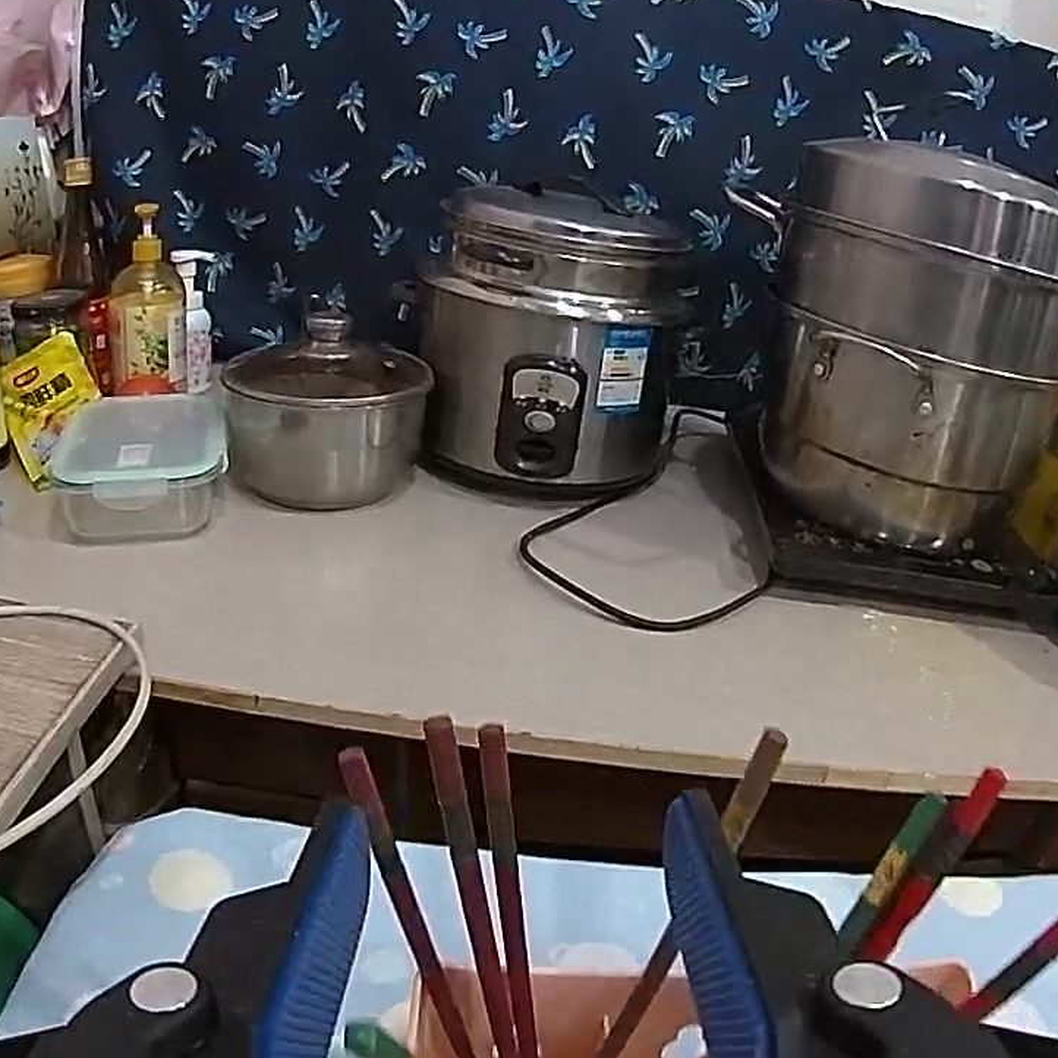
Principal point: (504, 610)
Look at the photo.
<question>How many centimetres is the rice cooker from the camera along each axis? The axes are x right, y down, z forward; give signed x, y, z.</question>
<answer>(3.4, -22.7, 72.7)</answer>
